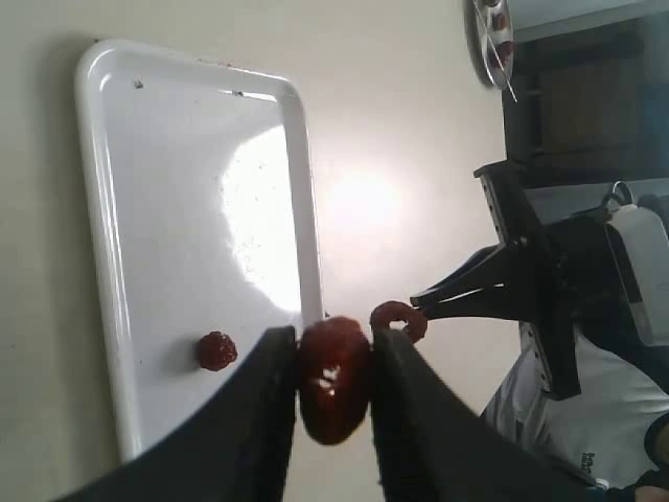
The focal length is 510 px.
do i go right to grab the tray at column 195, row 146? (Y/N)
N.

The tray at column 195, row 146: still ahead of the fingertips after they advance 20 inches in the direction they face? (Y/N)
N.

